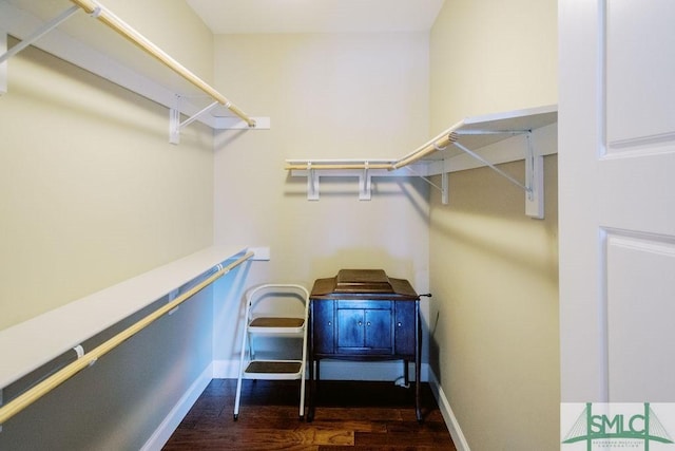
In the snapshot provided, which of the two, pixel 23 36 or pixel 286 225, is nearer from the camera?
pixel 23 36

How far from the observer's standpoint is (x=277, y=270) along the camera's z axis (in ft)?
8.32

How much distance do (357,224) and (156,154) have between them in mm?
1320

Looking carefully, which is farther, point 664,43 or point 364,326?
point 364,326

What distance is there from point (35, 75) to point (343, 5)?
5.37 feet

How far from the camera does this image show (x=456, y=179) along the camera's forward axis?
6.37 feet

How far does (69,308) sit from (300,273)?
1.51 meters

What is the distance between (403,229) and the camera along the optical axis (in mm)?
2510

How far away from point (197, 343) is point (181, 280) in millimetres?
1051

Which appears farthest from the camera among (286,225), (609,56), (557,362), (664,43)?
(286,225)

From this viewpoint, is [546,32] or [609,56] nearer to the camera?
[609,56]

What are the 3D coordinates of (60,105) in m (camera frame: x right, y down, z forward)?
(-0.91, -0.40, 1.18)

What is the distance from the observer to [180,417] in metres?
2.06

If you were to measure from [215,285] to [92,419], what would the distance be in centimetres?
124

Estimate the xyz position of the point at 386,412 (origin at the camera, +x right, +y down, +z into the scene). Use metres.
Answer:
(0.30, 1.13, 2.16)

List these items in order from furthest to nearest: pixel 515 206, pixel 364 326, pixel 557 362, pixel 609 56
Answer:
pixel 364 326 > pixel 515 206 > pixel 557 362 > pixel 609 56

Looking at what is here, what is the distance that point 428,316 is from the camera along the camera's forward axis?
8.27 feet

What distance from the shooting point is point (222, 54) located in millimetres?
2486

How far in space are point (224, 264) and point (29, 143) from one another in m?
1.44

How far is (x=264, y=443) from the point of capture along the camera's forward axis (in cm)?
189

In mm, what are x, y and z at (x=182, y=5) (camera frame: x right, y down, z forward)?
(-867, -1231, 2008)

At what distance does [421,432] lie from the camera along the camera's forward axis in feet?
6.50

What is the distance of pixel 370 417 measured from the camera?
2.10 metres
